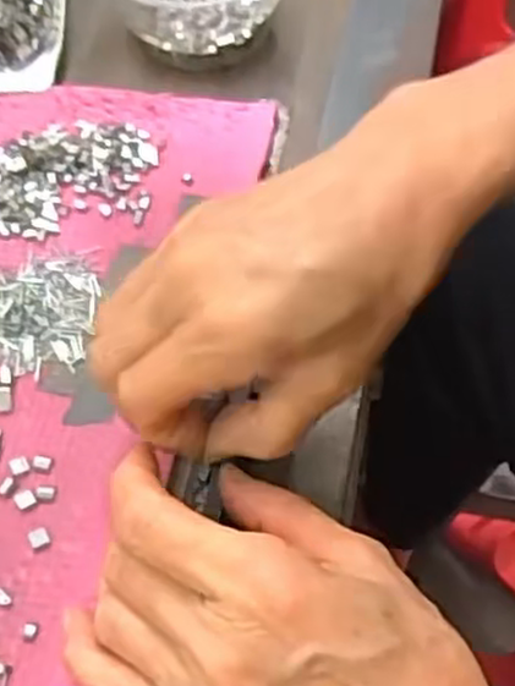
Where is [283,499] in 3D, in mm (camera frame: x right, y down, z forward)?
(9, 51, 284)

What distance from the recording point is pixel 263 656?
9.05 inches

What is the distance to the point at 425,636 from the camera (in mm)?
243

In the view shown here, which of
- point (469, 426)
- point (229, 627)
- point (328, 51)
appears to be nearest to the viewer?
point (229, 627)

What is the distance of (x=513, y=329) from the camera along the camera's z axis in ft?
1.915

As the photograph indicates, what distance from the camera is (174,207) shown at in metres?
0.400

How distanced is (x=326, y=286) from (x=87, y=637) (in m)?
0.129

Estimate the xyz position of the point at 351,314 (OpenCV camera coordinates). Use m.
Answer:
(0.028, -0.008, 0.255)

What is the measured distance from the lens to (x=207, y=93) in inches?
17.90

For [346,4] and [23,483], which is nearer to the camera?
[23,483]

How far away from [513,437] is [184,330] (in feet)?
1.243

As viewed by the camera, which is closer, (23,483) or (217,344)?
(217,344)

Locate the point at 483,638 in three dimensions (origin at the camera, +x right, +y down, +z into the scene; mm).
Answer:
(257, 336, 971)

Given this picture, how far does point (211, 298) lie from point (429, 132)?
86 millimetres

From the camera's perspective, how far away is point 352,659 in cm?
23.1

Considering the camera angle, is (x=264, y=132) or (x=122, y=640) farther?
(x=264, y=132)

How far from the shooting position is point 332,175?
0.265 m

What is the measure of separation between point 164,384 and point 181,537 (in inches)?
1.80

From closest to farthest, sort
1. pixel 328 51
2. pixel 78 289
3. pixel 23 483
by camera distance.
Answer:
1. pixel 23 483
2. pixel 78 289
3. pixel 328 51

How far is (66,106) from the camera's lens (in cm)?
44.5

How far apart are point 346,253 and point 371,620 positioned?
0.103 meters

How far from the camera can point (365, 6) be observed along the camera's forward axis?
49.4 centimetres

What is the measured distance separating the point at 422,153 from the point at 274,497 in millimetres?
117
